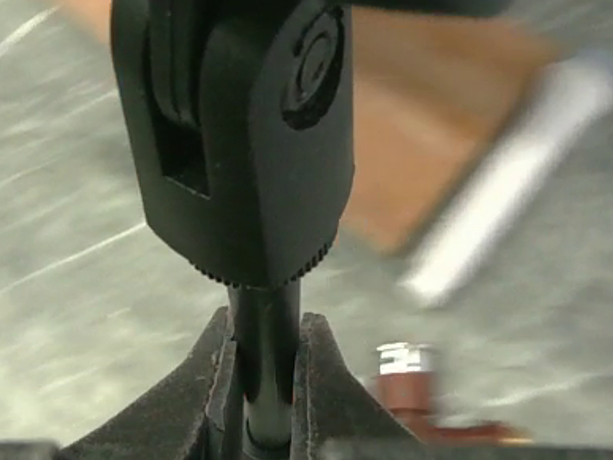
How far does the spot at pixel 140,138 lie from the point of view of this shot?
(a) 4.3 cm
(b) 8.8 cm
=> b
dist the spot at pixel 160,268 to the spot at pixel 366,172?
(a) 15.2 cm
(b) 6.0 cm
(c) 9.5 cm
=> a
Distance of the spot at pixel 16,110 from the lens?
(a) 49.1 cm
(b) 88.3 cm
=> a
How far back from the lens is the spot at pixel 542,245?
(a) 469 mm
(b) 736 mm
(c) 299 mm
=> a
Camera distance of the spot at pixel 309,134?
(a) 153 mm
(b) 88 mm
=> b
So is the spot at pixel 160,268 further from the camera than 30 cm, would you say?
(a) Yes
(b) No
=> a
